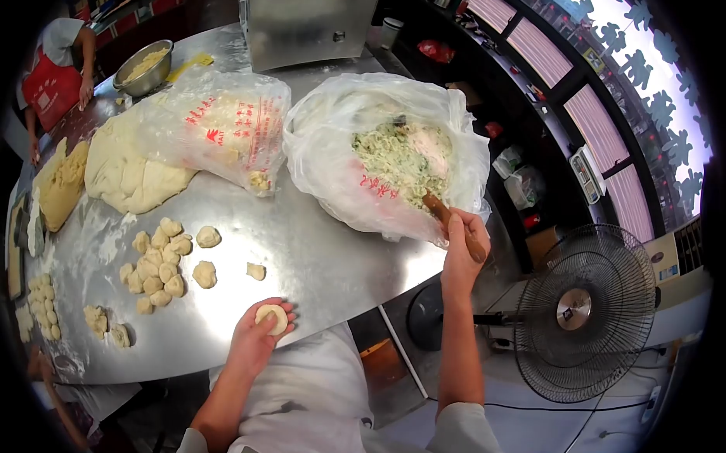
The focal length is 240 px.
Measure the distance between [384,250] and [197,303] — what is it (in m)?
0.400

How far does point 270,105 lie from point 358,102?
209mm

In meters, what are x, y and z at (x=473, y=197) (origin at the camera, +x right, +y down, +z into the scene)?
(0.211, -0.054, 0.422)

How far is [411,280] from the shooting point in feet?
1.600

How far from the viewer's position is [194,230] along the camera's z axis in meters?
0.410

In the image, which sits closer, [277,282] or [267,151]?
[277,282]

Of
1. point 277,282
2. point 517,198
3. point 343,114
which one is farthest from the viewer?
point 517,198

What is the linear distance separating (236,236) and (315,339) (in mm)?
302

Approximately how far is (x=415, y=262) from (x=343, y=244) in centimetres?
16.1

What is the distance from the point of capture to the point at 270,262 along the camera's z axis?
436 mm

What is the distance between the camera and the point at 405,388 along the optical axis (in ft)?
3.883

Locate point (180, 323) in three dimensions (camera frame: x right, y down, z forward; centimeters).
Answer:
(-35.9, 19.8, 34.2)

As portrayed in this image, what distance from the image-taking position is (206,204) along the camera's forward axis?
16.99 inches

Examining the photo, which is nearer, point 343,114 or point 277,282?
point 343,114

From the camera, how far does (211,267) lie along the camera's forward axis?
39.8 cm

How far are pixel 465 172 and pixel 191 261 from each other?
0.585 meters

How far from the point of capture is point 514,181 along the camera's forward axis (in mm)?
1536

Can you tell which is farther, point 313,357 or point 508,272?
point 508,272

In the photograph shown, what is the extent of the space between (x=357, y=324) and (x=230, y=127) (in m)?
1.177

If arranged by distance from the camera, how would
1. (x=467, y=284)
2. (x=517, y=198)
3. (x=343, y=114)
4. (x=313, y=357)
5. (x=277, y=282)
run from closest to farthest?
(x=467, y=284) < (x=343, y=114) < (x=277, y=282) < (x=313, y=357) < (x=517, y=198)

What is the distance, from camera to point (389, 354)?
1.969 ft

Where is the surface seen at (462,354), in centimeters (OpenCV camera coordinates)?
(15.8, 20.4, 31.6)

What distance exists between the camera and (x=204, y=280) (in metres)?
0.369
